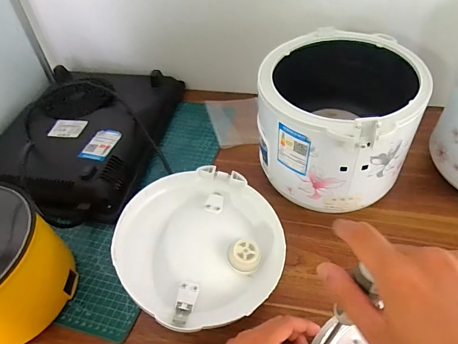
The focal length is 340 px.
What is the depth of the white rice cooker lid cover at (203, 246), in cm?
43.2
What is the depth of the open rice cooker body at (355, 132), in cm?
46.9
